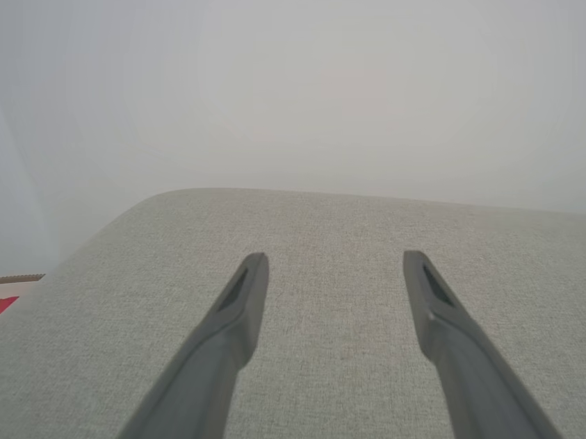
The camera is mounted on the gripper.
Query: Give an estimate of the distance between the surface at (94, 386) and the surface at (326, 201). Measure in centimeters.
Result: 31.5 cm
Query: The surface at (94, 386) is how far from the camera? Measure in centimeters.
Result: 24.6 cm
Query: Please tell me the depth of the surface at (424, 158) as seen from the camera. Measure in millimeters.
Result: 646 mm
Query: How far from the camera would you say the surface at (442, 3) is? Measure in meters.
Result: 0.504 m
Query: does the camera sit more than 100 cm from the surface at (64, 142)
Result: no
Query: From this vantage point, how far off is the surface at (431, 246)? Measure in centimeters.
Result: 35.5 cm
